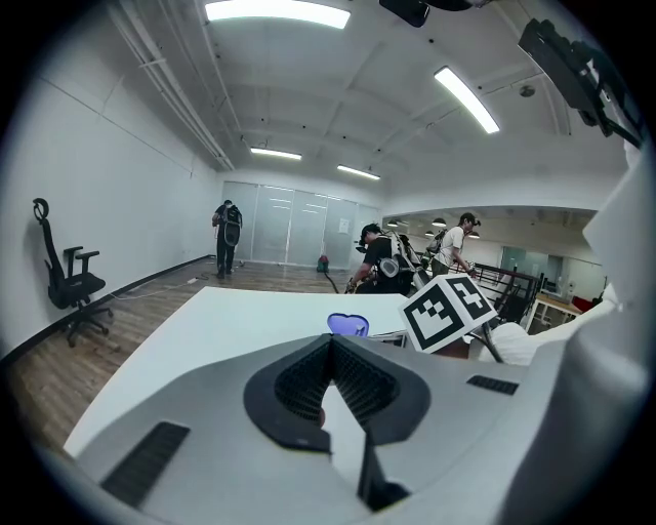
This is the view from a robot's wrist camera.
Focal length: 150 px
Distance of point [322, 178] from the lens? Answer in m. 4.5
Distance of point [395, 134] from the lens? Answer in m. 2.9
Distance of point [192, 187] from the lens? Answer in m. 2.5
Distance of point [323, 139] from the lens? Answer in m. 3.3
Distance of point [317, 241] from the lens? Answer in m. 4.7
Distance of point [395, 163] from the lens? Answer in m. 3.9
